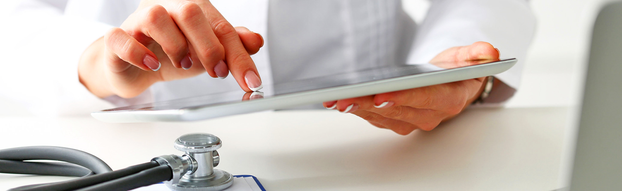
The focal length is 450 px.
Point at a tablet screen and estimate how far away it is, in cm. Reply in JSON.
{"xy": [301, 84], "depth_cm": 29.5}
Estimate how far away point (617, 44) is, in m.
0.136
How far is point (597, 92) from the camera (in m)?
0.141
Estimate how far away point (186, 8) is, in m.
0.363
